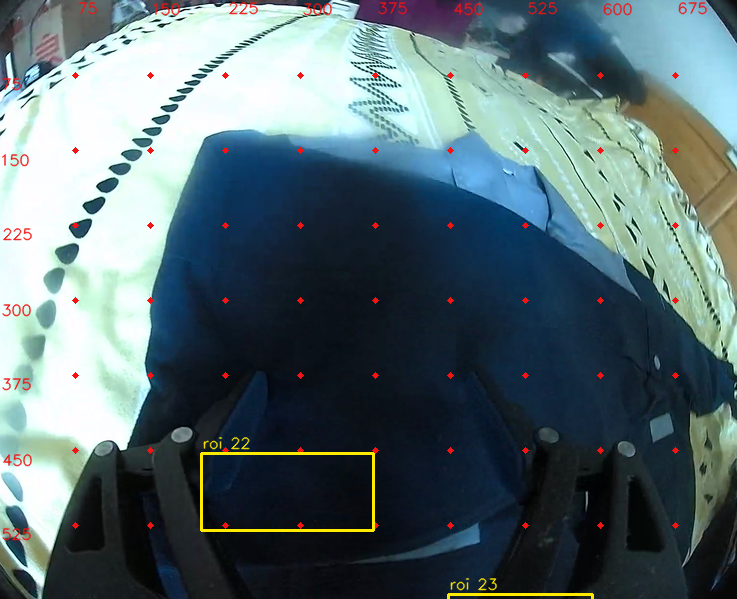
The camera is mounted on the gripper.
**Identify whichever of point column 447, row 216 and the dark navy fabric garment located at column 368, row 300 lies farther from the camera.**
point column 447, row 216

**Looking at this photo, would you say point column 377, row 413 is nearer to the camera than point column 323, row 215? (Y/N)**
Y

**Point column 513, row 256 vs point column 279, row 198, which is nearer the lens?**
point column 279, row 198

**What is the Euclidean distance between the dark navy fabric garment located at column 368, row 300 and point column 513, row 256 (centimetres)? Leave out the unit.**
12.1

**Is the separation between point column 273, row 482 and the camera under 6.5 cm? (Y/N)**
N

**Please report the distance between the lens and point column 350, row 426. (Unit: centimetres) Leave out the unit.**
12.7

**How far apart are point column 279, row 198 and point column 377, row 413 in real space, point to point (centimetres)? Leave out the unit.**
13.6

